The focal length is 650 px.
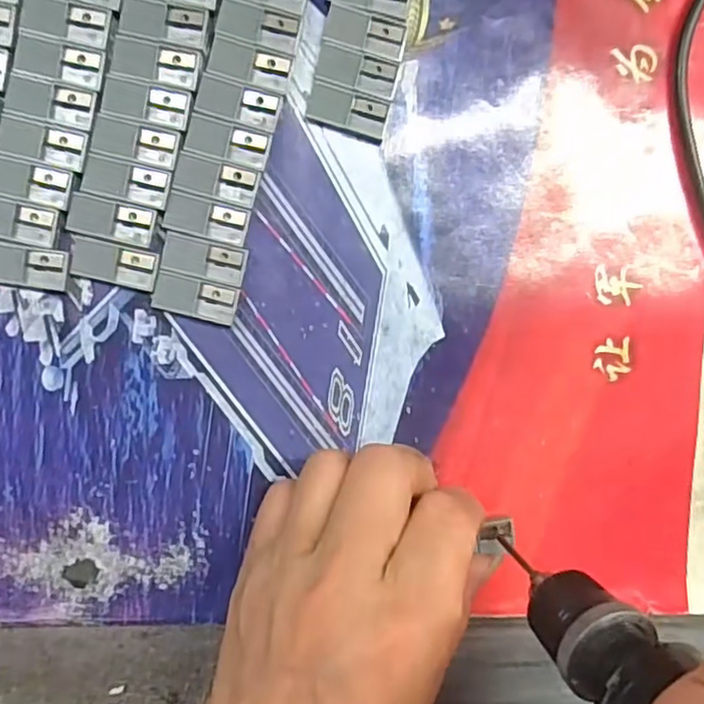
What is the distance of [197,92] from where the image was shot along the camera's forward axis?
0.718 feet

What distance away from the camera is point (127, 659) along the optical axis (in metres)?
0.233

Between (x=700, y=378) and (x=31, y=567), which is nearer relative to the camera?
(x=31, y=567)

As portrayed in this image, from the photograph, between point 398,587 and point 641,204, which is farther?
point 641,204

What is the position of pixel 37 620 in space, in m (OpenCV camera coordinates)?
(-0.109, 0.093, 0.225)

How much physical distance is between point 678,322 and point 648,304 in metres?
0.014

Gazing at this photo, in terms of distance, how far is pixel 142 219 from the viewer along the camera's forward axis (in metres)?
0.220

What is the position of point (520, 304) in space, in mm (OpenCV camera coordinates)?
(63, -18, 242)

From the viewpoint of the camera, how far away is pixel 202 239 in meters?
0.222

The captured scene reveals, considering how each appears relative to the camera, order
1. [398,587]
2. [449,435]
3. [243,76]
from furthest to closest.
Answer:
[449,435]
[243,76]
[398,587]

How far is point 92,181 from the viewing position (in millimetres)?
217

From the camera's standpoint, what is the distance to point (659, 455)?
25.2cm

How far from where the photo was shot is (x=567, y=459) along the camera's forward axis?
249 millimetres

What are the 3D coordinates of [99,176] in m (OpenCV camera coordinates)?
(-0.084, -0.058, 0.217)

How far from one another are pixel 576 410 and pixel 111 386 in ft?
0.559

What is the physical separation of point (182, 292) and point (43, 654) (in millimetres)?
137

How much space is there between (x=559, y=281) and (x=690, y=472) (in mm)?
93

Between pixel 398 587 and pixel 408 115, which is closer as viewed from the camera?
pixel 398 587

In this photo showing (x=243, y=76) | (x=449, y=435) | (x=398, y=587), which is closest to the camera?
(x=398, y=587)

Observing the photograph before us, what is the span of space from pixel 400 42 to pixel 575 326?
0.396 feet

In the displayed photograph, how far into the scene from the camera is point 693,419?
0.255 metres

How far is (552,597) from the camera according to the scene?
0.625ft

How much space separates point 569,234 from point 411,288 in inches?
2.52
